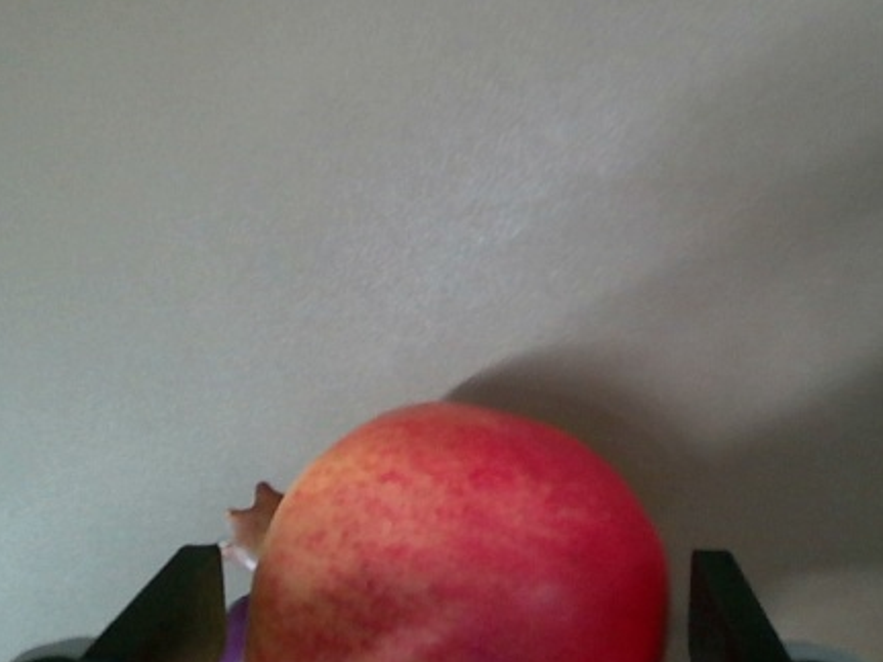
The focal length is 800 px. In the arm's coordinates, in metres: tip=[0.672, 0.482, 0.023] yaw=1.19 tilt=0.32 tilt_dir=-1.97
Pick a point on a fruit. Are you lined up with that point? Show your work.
Fruit: pixel (461, 585)
Spot straight below the gripper: (465, 568)
Offset right in the picture ≈ 0.012 m
Offset up in the picture ≈ 0.015 m (as if seen from straight overhead; perspective puts the point's pixel below the landing spot)
Picture right, in the arm's axes = (cos(yaw), sin(yaw)) = (cos(1.19), sin(1.19)) = (0.372, 0.928)
Picture up, in the arm's axes = (-sin(yaw), cos(yaw)) = (-0.928, 0.372)
Move = offset right · picture right + offset up · picture up = 0.012 · (0.372, 0.928) + 0.015 · (-0.928, 0.372) = (-0.009, 0.017) m
Target = tip + move = (0.672, 0.482) + (-0.009, 0.017) = (0.663, 0.499) m
Distance to move = √((-0.009)² + 0.017²) = 0.019 m
Lined up (within 0.02 m)? 0.019 < 0.02, so yes
